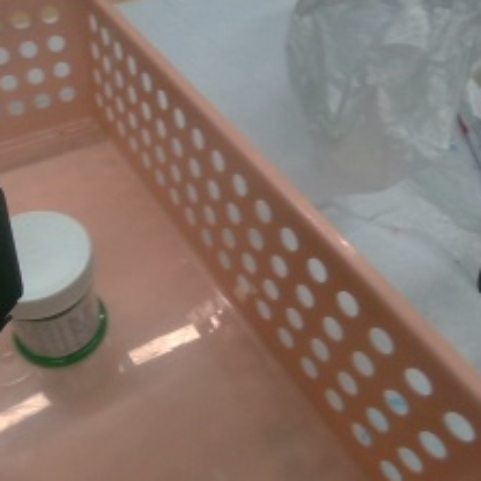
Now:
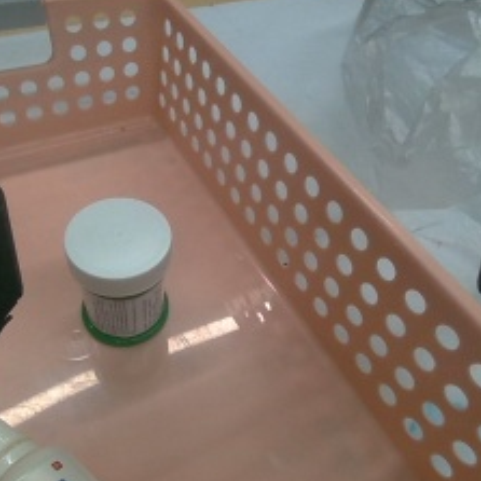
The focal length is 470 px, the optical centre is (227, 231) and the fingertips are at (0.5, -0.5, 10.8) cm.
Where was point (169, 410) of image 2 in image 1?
[107, 431]
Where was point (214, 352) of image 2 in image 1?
[155, 364]
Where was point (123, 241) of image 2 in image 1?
[40, 259]
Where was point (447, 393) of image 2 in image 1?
[387, 398]
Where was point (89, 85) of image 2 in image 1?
[17, 89]
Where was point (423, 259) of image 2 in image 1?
[351, 258]
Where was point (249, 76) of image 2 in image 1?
[171, 70]
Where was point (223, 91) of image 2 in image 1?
[149, 88]
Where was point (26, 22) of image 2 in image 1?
out of view
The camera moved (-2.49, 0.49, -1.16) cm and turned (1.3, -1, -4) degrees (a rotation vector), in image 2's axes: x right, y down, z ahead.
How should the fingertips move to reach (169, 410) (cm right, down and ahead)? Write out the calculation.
In image 1: (107, 431)
Lens distortion: small
With the camera's turn undone = (107, 431) rotated by (-1.3, 1, 4) degrees = (100, 434)
Parallax in x = 100 − 169 = -69 px
Pixels from centre = 100 − 227 = -127 px
Depth = (focal length × move right − pixels from centre × move ahead) / parallax = (470 × (-2.49) − (-127) × (-1.16)) / (-69) = (-1170.3 − 147.32) / (-69) = -1317.62 / (-69) = 19.1 cm
Right of the camera = (x − centre x) × depth / focal length = (169 − 227) × 19.1 / 470 = -2.4 cm
Down from the camera = (y − centre y) × depth / focal length = (410 − 231) × 19.1 / 470 = 7.3 cm
Offset = (right, down, depth) − fingertips = (-2.4, 7.3, 19.1) − (0.5, -0.5, 10.8) = (-2.9, 7.8, 8.3) cm
Between the fingers? no
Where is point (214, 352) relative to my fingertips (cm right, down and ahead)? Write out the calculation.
In image 1: (155, 364)
Lens distortion: small
With the camera's turn undone = (155, 364) rotated by (-1.3, 1, 4) degrees = (153, 370)
Parallax in x = 153 − 214 = -61 px
Pixels from centre = 153 − 227 = -74 px
Depth = (focal length × move right − pixels from centre × move ahead) / parallax = (470 × (-2.49) − (-74) × (-1.16)) / (-61) = (-1170.3 − 85.84) / (-61) = -1256.14 / (-61) = 20.6 cm
Right of the camera = (x − centre x) × depth / focal length = (214 − 227) × 20.6 / 470 = -0.6 cm
Down from the camera = (y − centre y) × depth / focal length = (352 − 231) × 20.6 / 470 = 5.3 cm
Offset = (right, down, depth) − fingertips = (-0.6, 5.3, 20.6) − (0.5, -0.5, 10.8) = (-1.1, 5.8, 9.8) cm
Between the fingers? no
